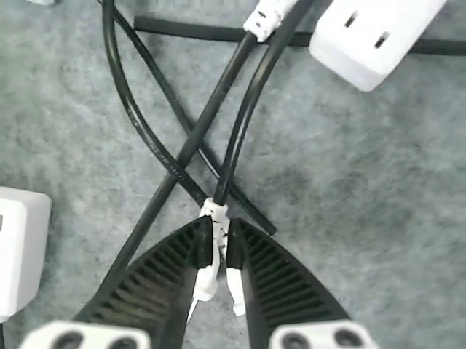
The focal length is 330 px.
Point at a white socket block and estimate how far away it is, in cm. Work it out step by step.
Pixel: (25, 210)
Edge pixels: (25, 191), (25, 306)
Size in pixels = 306 − 191 = 115 px
Real size ≈ 4.9 cm
Distance from the camera = focal length × real size / size in pixels = 330 × 4.9 / 115 = 14.1 cm
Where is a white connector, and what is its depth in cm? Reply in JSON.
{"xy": [362, 38], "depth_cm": 10.8}
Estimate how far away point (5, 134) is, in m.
0.143
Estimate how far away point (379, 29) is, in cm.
10.7
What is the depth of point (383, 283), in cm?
14.1
